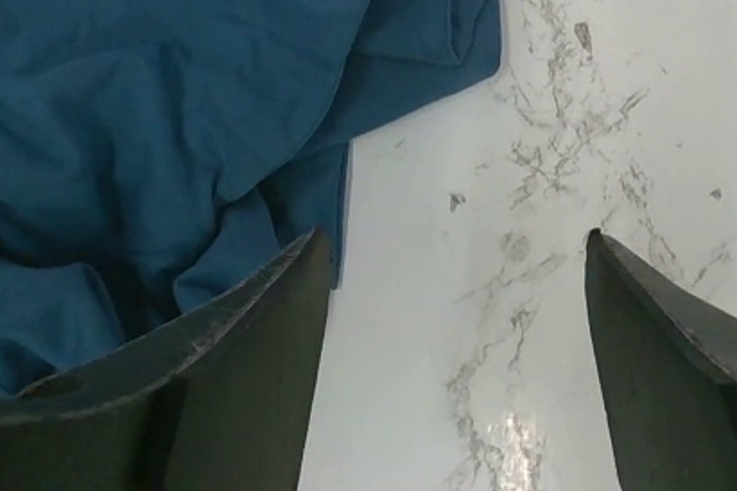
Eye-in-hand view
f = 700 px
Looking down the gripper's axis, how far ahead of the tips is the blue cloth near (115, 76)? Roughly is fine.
About 11 cm along the axis.
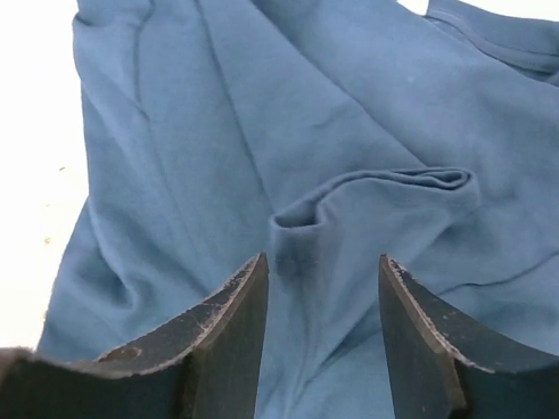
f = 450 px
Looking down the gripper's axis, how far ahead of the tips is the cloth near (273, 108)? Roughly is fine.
About 7 cm along the axis.
